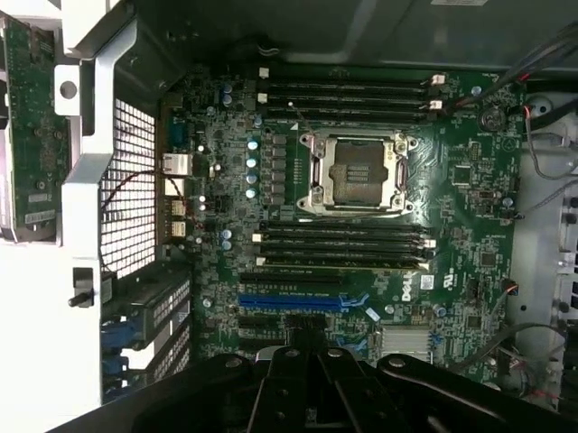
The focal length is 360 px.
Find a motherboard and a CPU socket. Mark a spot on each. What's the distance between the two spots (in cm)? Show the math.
Motherboard: at (348, 207), depth ≈ 31.4 cm
CPU socket: at (358, 173), depth ≈ 31.2 cm
Difference across the image ≈ 3.1 cm
Depth difference = 31.4 − 31.2 = 0.2 cm
Distance = √(difference across the image² + depth difference²) = √(3.1² + 0.2²) = 3.1 cm
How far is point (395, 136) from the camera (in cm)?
31.0
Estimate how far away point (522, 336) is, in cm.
33.6
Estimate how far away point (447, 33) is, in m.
0.24
